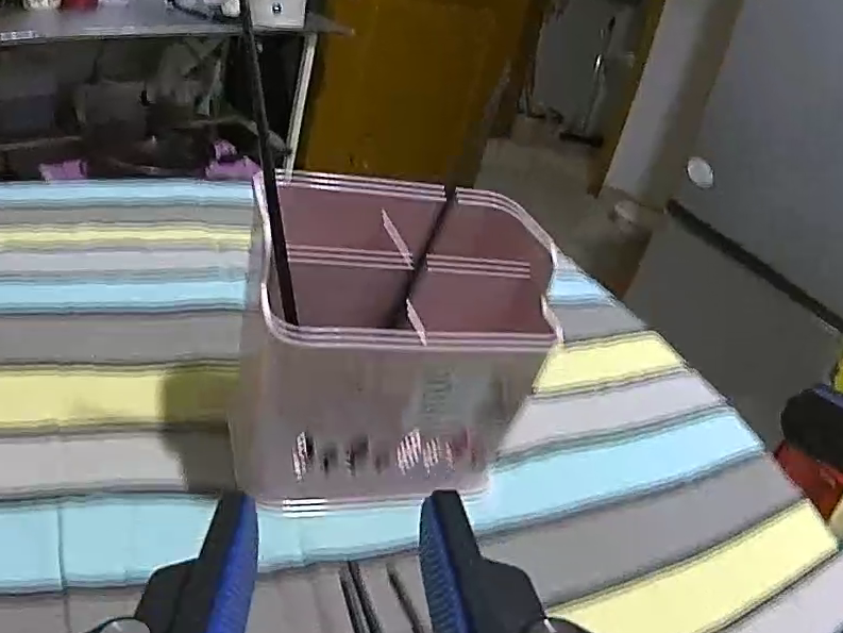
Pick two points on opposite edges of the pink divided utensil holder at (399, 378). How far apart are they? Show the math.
Physical size: about 16.9 cm
Edge pixels: (385, 498), (412, 182)
Apparent size = sqrt((412 - 385)^2 + (498 - 182)^2) = 317 px
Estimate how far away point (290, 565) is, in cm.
29.9
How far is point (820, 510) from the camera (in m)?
1.107
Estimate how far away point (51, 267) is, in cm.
45.2
